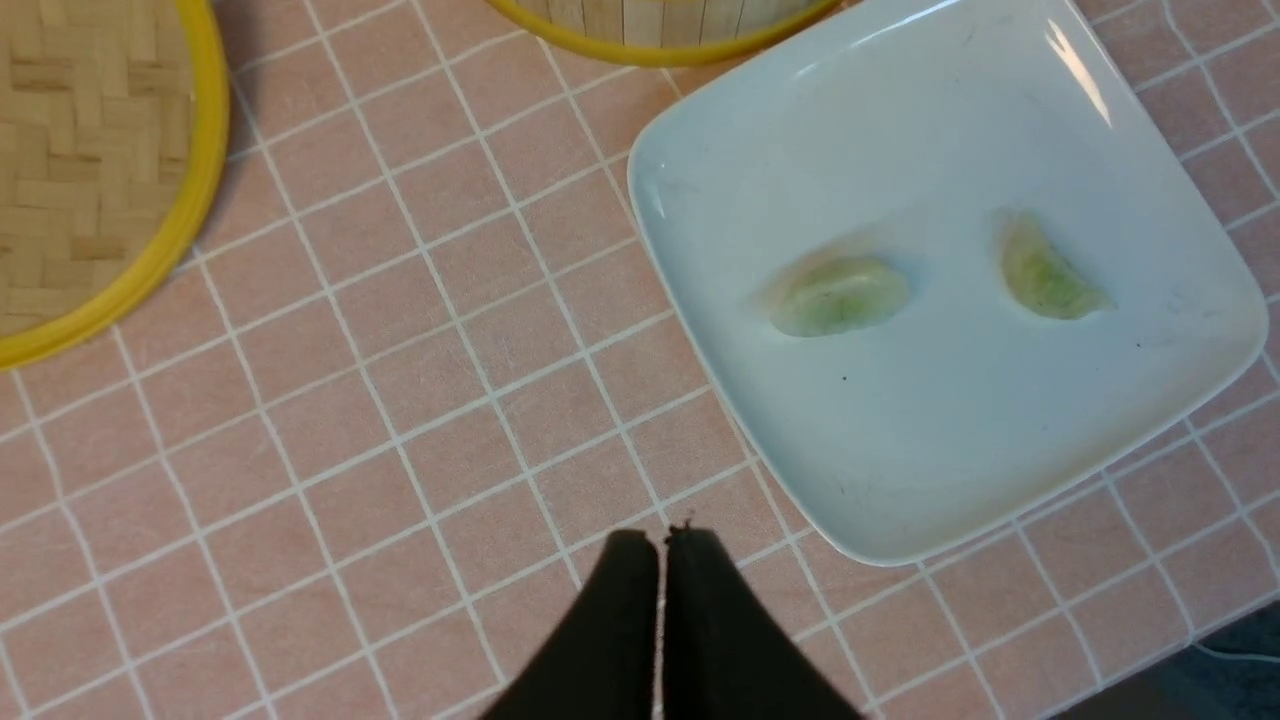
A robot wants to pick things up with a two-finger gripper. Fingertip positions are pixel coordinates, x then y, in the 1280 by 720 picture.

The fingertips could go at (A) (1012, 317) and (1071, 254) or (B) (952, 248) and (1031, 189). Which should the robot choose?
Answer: A

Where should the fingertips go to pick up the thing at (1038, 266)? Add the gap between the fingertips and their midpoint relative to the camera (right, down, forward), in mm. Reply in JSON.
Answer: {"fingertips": [[1008, 316], [1078, 258]], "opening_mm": 43, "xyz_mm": [185, -39, 419]}

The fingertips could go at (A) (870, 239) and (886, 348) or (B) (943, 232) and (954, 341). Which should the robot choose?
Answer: A

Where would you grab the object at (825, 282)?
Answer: [[843, 238], [844, 355]]

